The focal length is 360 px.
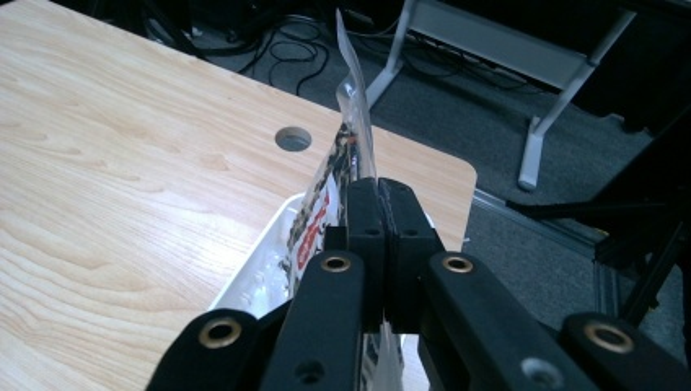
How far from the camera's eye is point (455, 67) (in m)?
1.777

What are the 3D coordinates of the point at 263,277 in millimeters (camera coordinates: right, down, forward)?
(-78, 79, 340)

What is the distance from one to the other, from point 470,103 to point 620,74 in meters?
0.633

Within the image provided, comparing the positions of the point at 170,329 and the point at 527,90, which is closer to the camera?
the point at 170,329

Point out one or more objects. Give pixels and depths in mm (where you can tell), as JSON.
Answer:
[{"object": "tray", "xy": [263, 277], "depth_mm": 340}, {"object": "thin bag", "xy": [351, 132]}]

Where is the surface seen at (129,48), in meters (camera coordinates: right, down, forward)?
(-0.333, -0.228, 0.544)

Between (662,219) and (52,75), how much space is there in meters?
1.366

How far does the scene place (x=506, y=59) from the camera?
1.403 meters

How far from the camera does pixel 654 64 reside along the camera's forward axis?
1444 millimetres

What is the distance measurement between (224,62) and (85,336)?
144.5 centimetres

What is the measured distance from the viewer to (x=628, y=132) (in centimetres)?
165.2

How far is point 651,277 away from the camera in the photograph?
3.168 feet

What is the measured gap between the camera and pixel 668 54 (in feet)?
4.600

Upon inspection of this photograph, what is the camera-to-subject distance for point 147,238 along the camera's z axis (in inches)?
14.20

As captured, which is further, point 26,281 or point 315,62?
point 315,62

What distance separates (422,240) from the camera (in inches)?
3.16

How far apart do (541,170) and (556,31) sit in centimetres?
51.6

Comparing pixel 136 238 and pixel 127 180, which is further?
pixel 127 180
